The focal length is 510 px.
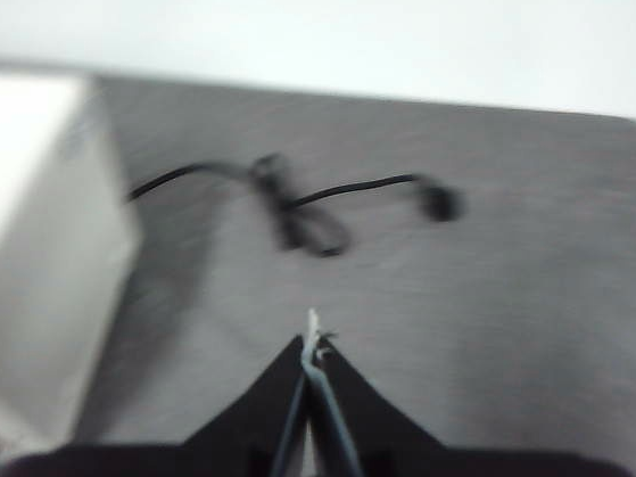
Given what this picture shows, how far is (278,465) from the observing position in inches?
3.08

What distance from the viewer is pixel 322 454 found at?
10.4 centimetres

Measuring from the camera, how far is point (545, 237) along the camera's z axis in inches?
21.39

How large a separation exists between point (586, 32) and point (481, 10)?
118mm

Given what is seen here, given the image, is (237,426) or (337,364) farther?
(337,364)

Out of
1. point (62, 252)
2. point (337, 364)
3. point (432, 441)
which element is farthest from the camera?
point (62, 252)

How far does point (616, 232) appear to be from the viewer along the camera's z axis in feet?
1.811

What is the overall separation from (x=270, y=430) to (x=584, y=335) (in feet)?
1.530

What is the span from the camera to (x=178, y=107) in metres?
0.654

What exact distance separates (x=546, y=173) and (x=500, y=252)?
5.58 inches

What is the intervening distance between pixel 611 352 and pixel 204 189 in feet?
1.415

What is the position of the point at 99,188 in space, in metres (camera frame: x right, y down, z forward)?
(-0.154, -0.035, 0.361)

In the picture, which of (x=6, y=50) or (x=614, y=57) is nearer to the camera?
(x=614, y=57)

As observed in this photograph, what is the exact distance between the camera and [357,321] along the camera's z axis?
1.548 feet

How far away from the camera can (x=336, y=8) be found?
1.936 ft

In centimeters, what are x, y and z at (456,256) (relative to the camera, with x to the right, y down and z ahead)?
(14.1, 1.9, 52.4)

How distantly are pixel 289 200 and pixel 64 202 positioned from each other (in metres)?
0.264

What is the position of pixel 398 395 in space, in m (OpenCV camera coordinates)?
(0.068, 0.132, 0.429)

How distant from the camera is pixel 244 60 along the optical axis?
0.662 metres

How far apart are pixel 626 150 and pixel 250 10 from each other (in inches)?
18.98

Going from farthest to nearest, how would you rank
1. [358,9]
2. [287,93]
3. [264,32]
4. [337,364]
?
1. [287,93]
2. [264,32]
3. [358,9]
4. [337,364]

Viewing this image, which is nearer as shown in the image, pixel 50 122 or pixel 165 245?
pixel 50 122

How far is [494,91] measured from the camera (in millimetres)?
648
